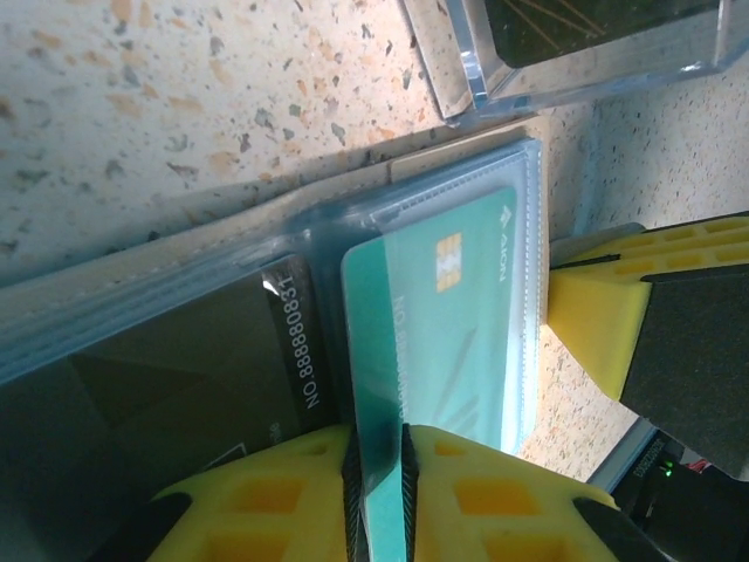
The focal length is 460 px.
In this image, the teal credit card at 445,316 sits on the gripper's right.
To line the gripper up with the teal credit card at 445,316 in its own frame, it must move 0.02 meters up.
